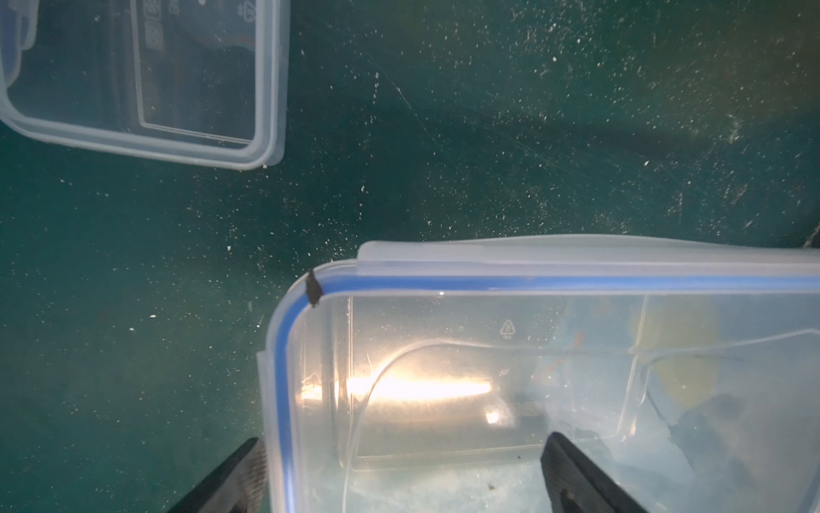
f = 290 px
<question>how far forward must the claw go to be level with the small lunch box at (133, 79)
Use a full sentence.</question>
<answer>Along where the gripper points, the separation between its tips and the small lunch box at (133, 79) is 8.9cm.</answer>
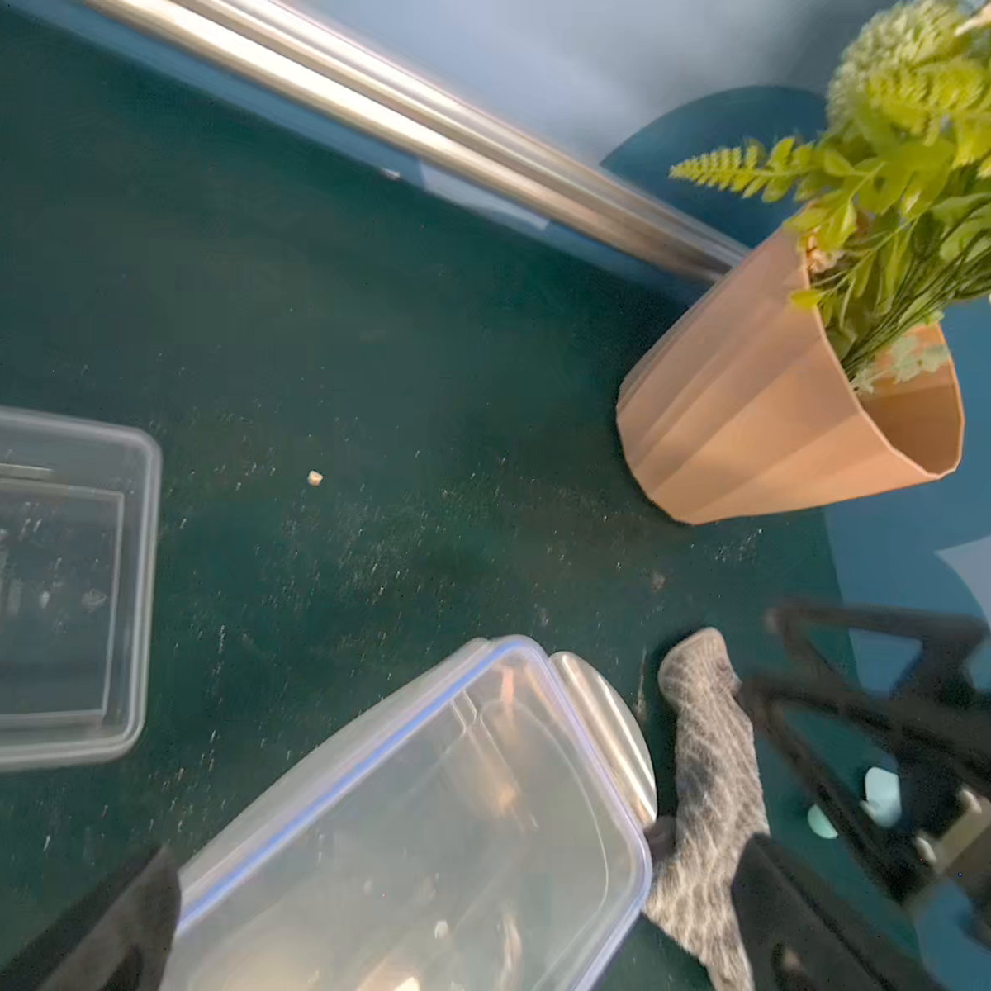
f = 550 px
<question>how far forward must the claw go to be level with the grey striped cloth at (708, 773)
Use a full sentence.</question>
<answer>Along where the gripper points, the separation between its tips and the grey striped cloth at (708, 773) is 20.8cm.</answer>
